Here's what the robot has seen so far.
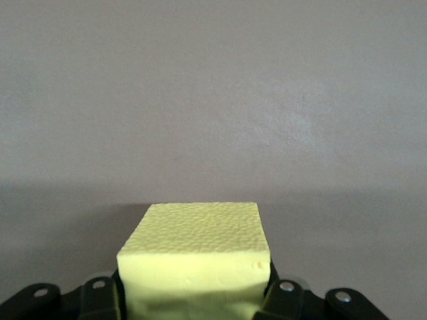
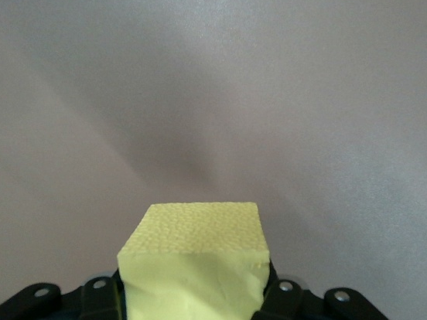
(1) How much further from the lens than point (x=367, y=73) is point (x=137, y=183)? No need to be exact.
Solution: 57 mm
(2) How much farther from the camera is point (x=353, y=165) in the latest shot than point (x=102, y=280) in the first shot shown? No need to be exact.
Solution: 133 mm
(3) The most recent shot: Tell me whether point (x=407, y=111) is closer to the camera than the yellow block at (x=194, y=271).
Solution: no
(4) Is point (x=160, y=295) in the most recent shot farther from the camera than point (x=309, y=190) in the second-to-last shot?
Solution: no
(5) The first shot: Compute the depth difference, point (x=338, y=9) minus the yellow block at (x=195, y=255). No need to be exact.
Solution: 132 mm
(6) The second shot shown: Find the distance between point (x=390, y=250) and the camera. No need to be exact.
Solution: 265 mm
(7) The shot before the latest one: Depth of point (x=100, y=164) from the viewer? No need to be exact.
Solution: 215 mm
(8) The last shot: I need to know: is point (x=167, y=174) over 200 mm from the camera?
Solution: yes
